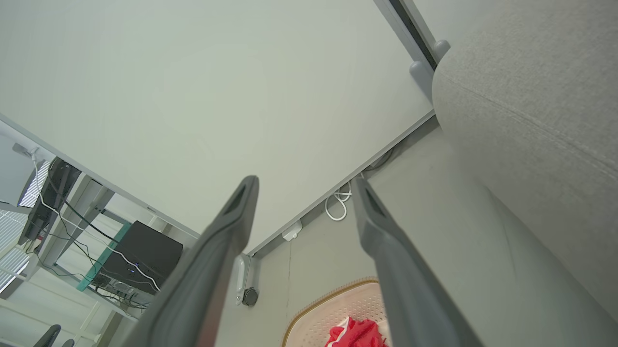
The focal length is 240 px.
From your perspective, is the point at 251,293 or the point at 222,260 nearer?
the point at 222,260

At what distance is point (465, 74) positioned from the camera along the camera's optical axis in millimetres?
318

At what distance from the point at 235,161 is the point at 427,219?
1.974 ft

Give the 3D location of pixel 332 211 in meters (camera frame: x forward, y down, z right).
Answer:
(0.914, 0.156, 0.101)

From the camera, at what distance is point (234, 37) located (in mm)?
594

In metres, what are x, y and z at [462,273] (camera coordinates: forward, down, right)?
(0.477, 0.212, 0.325)

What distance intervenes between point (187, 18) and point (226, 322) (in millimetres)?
1069

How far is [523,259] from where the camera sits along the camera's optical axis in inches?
16.43

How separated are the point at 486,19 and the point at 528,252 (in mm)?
415

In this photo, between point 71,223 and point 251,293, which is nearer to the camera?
point 251,293

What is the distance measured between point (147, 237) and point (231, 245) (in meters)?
2.378

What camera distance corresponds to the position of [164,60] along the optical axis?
1.996ft

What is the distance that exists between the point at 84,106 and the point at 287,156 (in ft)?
2.000

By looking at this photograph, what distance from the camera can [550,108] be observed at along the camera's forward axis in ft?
0.654

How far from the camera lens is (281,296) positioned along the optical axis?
82.6 cm

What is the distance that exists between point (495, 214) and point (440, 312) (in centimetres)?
59.0

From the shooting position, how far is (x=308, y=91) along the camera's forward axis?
2.224ft

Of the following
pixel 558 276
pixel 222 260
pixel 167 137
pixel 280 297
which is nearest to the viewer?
pixel 222 260

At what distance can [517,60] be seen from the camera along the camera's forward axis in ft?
0.811

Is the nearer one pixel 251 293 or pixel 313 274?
pixel 313 274

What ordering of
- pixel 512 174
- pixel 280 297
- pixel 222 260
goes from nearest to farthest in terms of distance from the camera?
pixel 222 260, pixel 512 174, pixel 280 297

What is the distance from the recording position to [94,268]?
1.455 meters

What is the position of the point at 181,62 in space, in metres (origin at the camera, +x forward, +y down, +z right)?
(0.615, -0.290, -0.332)
